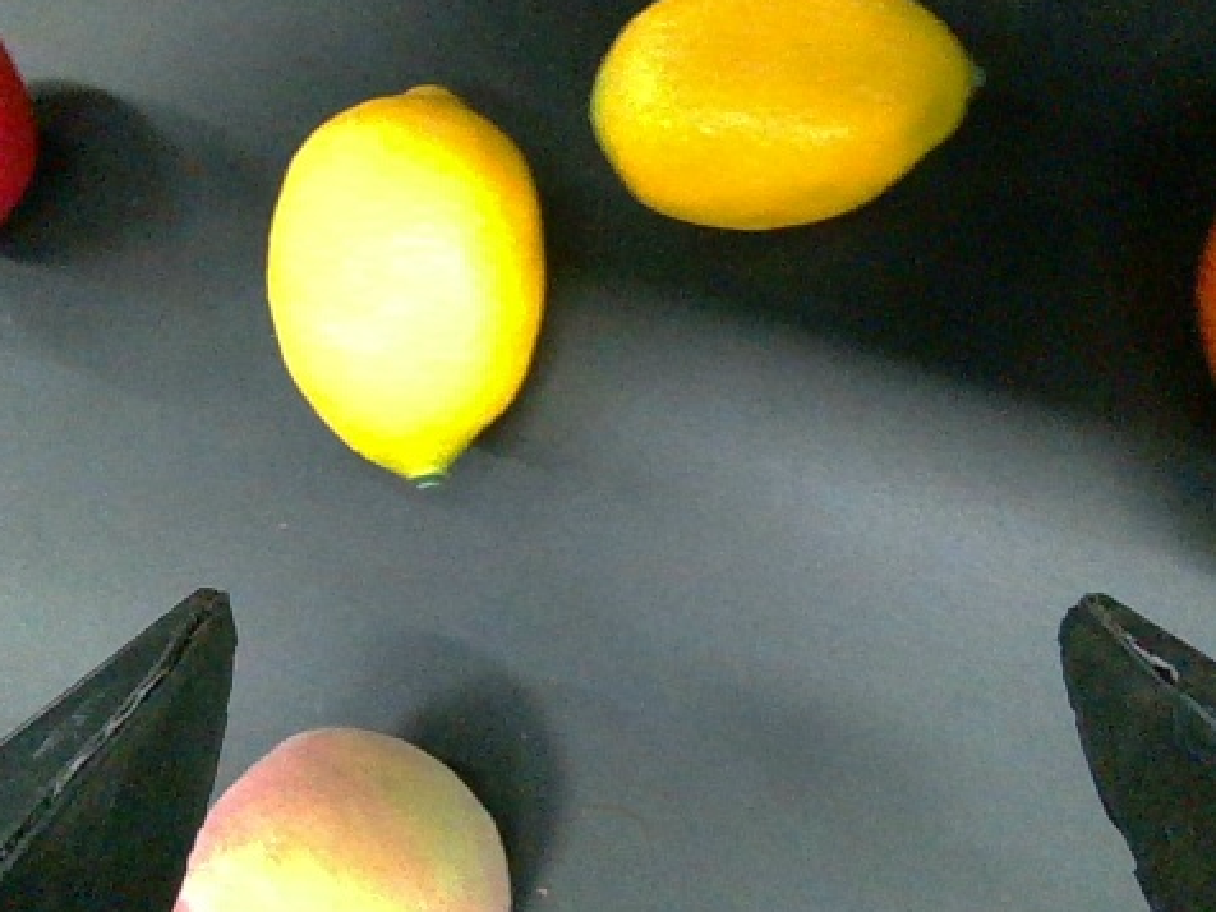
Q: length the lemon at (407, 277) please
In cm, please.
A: 8.9
